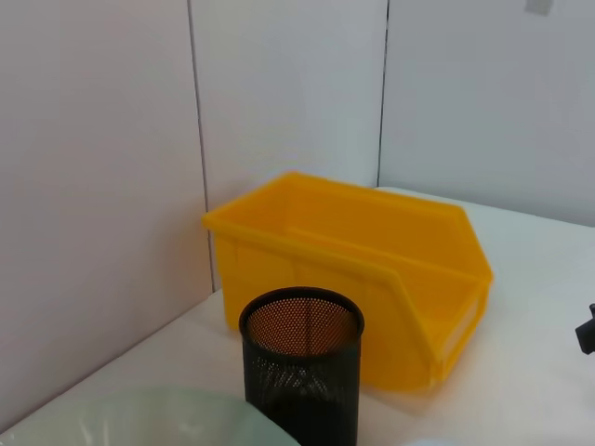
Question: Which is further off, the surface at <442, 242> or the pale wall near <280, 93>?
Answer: the pale wall near <280, 93>

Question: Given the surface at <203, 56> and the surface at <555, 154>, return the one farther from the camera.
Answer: the surface at <555, 154>

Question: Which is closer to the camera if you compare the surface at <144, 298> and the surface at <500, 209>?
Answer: the surface at <144, 298>

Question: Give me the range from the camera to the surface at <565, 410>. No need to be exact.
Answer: 17in

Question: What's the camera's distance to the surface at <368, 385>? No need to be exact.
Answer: 18in

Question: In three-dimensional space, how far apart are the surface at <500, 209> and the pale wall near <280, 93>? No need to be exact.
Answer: 14in

